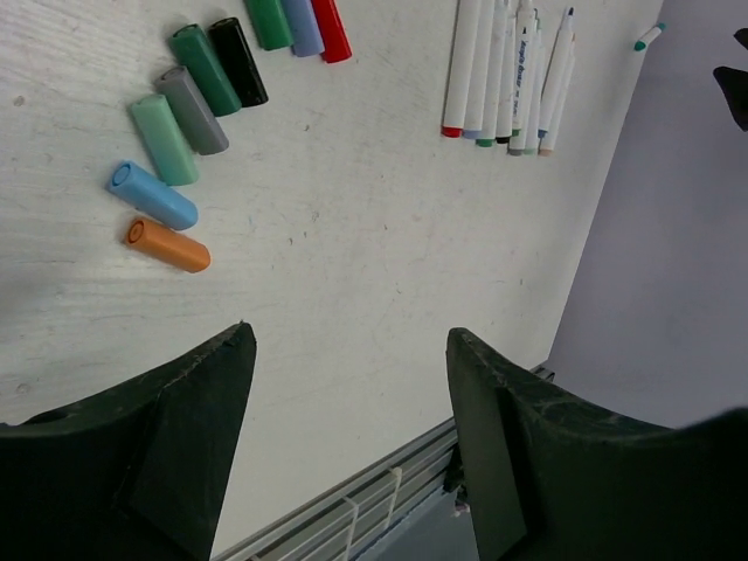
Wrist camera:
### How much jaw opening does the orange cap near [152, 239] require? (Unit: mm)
About 12 millimeters.

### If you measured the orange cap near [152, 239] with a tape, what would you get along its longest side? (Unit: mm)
About 31 millimeters.

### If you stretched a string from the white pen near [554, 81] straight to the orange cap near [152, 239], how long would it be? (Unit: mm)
About 407 millimeters.

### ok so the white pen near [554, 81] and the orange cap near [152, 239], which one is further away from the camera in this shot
The white pen.

